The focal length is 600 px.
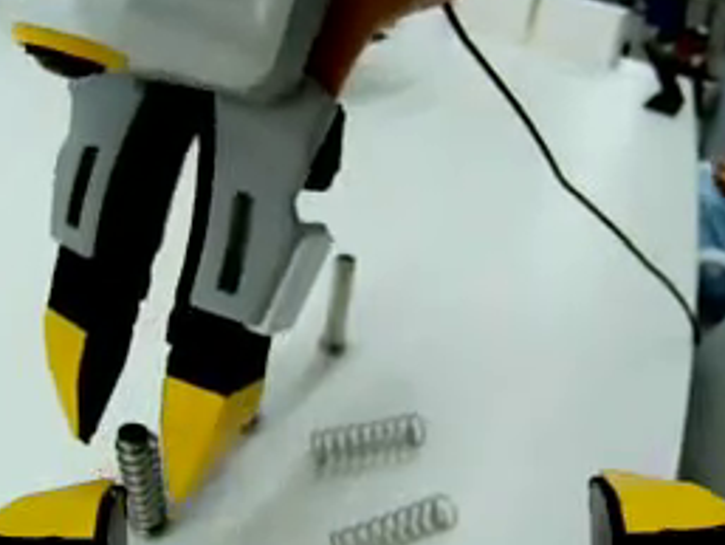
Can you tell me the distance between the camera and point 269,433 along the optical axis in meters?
0.279

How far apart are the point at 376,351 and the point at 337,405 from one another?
51 mm

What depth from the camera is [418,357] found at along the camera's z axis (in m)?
0.345

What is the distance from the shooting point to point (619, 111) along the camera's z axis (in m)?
0.970

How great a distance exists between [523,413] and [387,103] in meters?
0.547

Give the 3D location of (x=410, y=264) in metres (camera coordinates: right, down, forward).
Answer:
(0.035, -0.006, 0.433)

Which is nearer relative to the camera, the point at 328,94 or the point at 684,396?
the point at 328,94

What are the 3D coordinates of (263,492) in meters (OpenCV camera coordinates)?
(-0.043, 0.098, 0.249)

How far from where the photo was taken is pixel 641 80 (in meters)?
1.311

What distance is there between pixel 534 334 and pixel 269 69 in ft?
0.978

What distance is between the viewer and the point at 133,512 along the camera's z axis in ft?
0.689

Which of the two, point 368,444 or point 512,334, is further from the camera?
point 512,334

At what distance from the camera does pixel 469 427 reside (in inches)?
11.85

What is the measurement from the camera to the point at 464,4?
153.2 cm

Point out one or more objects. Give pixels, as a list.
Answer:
- upright grey metal pin [136, 478]

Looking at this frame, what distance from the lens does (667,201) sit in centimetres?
61.9

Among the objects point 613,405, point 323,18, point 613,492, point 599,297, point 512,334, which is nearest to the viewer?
point 613,492

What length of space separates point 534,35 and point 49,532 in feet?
5.263
